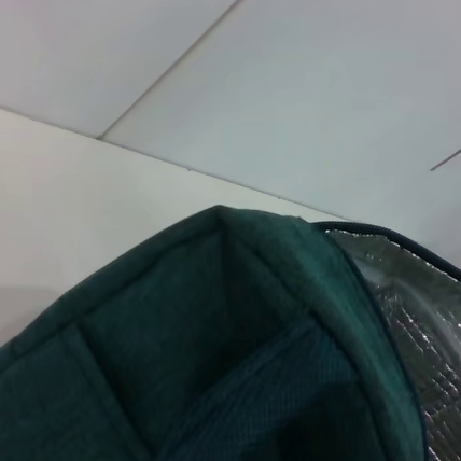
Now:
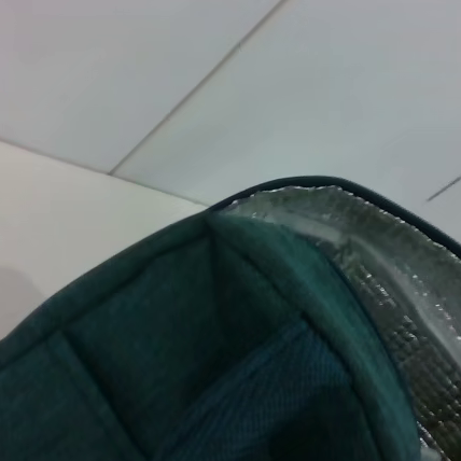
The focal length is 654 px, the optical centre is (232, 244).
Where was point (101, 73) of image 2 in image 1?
[87, 32]
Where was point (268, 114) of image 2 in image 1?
[265, 79]
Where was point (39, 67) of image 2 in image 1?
[20, 24]
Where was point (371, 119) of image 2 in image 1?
[372, 85]
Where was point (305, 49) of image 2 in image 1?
[304, 9]
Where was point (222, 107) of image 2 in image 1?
[216, 70]
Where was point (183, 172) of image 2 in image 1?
[176, 138]
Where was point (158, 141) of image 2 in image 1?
[149, 105]
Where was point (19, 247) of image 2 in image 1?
[0, 214]
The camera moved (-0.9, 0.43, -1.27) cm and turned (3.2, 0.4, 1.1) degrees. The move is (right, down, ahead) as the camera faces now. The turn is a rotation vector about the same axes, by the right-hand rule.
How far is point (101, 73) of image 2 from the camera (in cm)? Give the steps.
Match in image 1: (87, 32)
Lens distortion: small
Corrected for the turn = (87, 32) rotated by (-3.2, -0.4, -1.1) degrees = (81, 74)
Parallax in x = 81 − 101 = -20 px
Pixels from centre = 81 − 232 = -151 px
Depth = (focal length × move right − pixels from centre × move ahead) ÷ parallax = (654 × (-0.9) − (-151) × (-1.27)) ÷ (-20) = (-588.6 − 191.77) ÷ (-20) = -780.37 ÷ (-20) = 39.0 cm
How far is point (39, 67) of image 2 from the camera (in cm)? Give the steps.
Match in image 1: (20, 24)
Lens distortion: small
Corrected for the turn = (20, 24) rotated by (-3.2, -0.4, -1.1) degrees = (15, 68)
Parallax in x = 15 − 39 = -24 px
Pixels from centre = 15 − 232 = -217 px
Depth = (focal length × move right − pixels from centre × move ahead) ÷ parallax = (654 × (-0.9) − (-217) × (-1.27)) ÷ (-24) = (-588.6 − 275.59) ÷ (-24) = -864.19 ÷ (-24) = 36.0 cm
